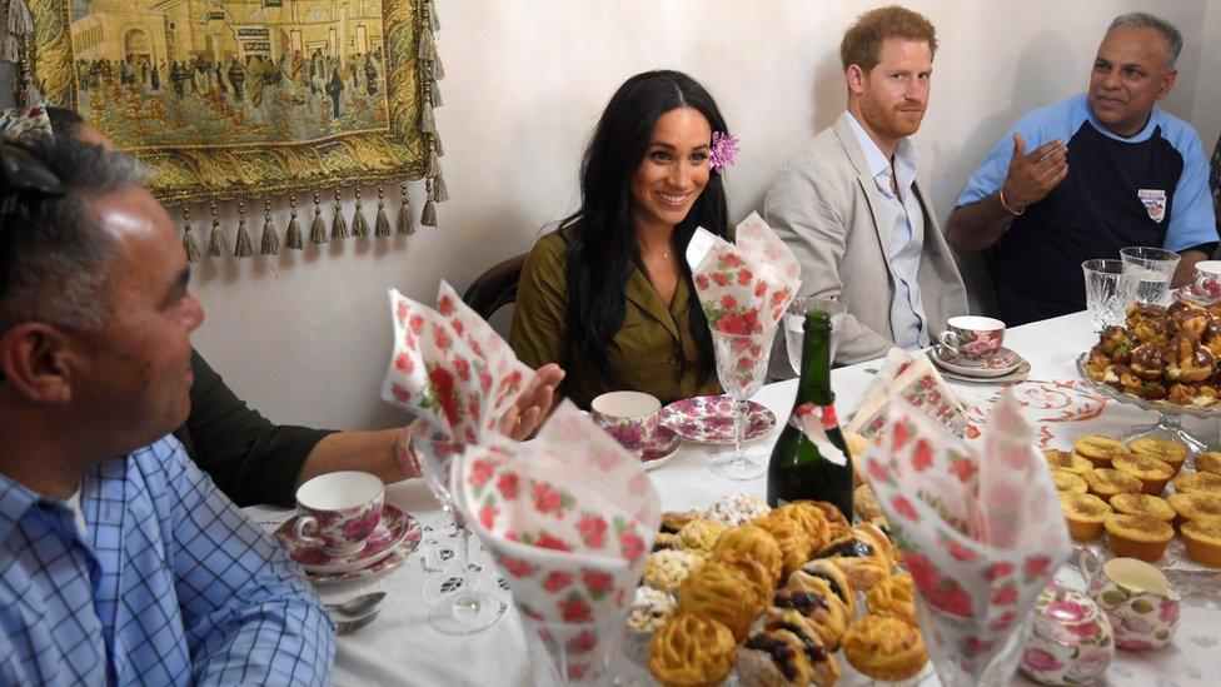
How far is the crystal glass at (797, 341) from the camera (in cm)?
148.9
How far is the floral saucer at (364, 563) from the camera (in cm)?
116.6
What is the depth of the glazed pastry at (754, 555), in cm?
96.3
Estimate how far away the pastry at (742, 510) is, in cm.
114.4
